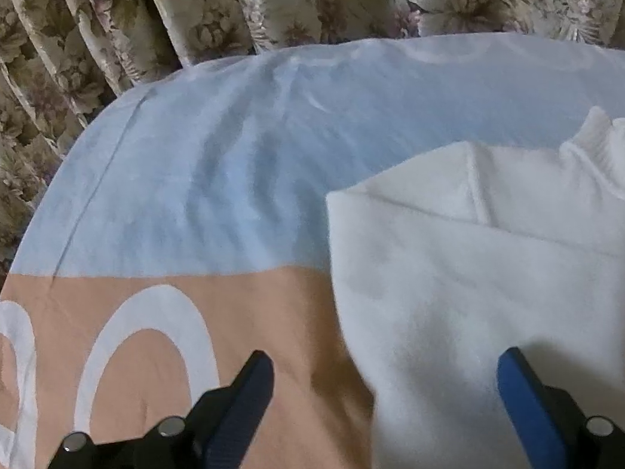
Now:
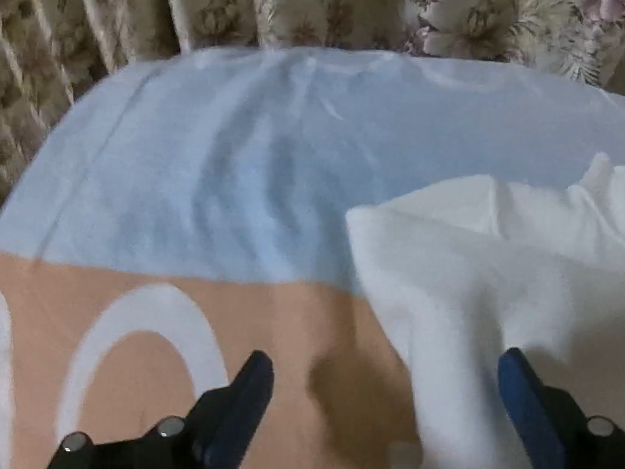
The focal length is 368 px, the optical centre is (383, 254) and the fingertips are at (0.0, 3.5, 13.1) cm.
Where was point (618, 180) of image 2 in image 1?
[616, 133]
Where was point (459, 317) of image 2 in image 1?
[441, 295]
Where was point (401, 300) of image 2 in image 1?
[378, 282]
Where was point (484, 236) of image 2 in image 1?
[463, 210]
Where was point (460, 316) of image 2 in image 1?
[442, 294]
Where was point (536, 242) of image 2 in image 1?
[523, 204]
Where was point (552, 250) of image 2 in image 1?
[542, 210]
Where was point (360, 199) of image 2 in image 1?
[340, 182]
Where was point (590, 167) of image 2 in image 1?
[584, 123]
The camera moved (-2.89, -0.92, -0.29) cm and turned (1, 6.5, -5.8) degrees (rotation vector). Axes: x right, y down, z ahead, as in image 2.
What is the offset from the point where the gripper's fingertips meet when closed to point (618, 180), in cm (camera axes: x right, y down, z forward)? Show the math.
In image 1: (616, 133)
Lens distortion: noticeable, but triangulation still works here
Without the rotation = (616, 133) rotated by (-1, -6.5, 5.8) degrees = (570, 168)
Shift in x = 570 − 618 = -48 px
Pixels from centre = 570 − 383 = 187 px
Depth = (focal length × move right − pixels from centre × move ahead) ÷ shift = (368 × (-2.89) − 187 × (-0.29)) ÷ (-48) = (-1063.52 − (-54.23)) ÷ (-48) = -1009.29 ÷ (-48) = 21.0 cm
Right of the camera ≈ 16.0 cm
Down from the camera ≈ -5.0 cm
Offset = (right, down, depth) − fingertips = (16.0, -5.0, 21.0) − (0.0, 3.5, 13.1) = (16.0, -8.5, 7.9) cm
Between the fingers? no
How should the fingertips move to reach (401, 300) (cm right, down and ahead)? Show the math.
In image 1: (378, 282)
Lens distortion: small
Without the rotation = (378, 282) rotated by (-1, -6.5, 5.8) degrees = (333, 286)
Shift in x = 333 − 401 = -68 px
Pixels from centre = 333 − 383 = -50 px
Depth = (focal length × move right − pixels from centre × move ahead) ÷ shift = (368 × (-2.89) − (-50) × (-0.29)) ÷ (-68) = (-1063.52 − 14.5) ÷ (-68) = -1078.02 ÷ (-68) = 15.9 cm
Right of the camera = (x − centre x) × depth ÷ focal length = (401 − 383) × 15.9 ÷ 368 = 0.8 cm
Down from the camera = (y − centre y) × depth ÷ focal length = (300 − 254) × 15.9 ÷ 368 = 2.0 cm
Offset = (right, down, depth) − fingertips = (0.8, 2.0, 15.9) − (0.0, 3.5, 13.1) = (0.8, -1.5, 2.8) cm
Between the fingers? no
